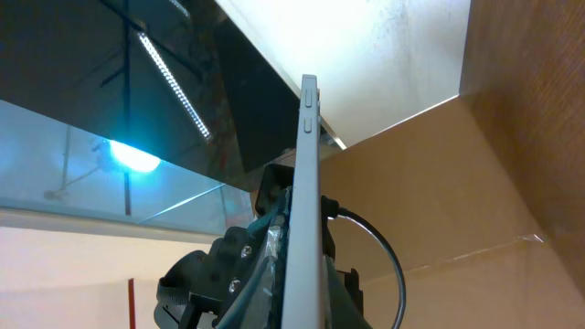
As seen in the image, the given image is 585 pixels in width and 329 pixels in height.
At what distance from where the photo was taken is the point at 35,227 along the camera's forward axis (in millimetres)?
915

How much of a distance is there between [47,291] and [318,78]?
43.53 inches

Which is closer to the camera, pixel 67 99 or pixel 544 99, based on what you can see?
pixel 544 99

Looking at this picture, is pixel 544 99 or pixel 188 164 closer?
pixel 544 99

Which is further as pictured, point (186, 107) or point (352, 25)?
point (186, 107)

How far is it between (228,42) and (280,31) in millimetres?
96

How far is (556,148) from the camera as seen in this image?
481 mm

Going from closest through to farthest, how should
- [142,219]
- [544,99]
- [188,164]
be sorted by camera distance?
[544,99], [188,164], [142,219]

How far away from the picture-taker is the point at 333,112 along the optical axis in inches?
30.73

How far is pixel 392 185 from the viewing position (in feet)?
2.809

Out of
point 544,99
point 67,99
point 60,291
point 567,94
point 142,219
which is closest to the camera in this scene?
point 567,94

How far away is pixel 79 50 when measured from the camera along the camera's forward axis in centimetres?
48.1

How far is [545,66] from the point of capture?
42.3 cm

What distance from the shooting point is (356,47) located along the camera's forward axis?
59.2cm

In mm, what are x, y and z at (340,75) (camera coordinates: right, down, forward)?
(112, -195, 658)

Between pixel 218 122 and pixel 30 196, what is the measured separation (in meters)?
0.666

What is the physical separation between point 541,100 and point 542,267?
410 mm

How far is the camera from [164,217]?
47.88 inches

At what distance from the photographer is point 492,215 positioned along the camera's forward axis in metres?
0.720

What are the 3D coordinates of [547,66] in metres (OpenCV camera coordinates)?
(0.365, -0.137, 0.416)

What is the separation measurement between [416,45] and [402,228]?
1.534 ft

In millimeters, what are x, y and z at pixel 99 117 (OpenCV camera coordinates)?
(-409, -99, 631)

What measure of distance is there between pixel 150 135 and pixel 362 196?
0.606 m
